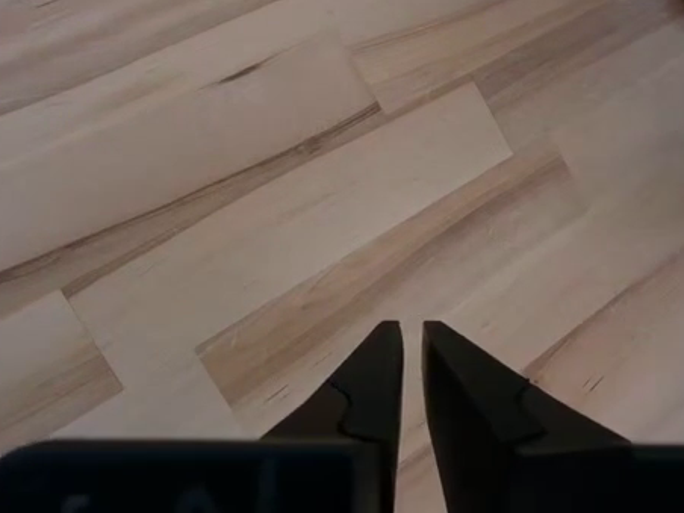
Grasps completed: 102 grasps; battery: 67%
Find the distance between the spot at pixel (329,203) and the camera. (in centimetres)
22.1 centimeters
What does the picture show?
A black gripper is held over a pale wooden surface made of planks with brown grain streaks.
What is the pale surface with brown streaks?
Wooden planks
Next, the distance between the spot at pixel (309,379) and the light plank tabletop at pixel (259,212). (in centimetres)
7.6 centimeters
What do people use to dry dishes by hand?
A dish towel
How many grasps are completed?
102 grasps have been completed.
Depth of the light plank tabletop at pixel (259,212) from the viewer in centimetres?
21.4 centimeters
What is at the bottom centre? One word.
Gripper
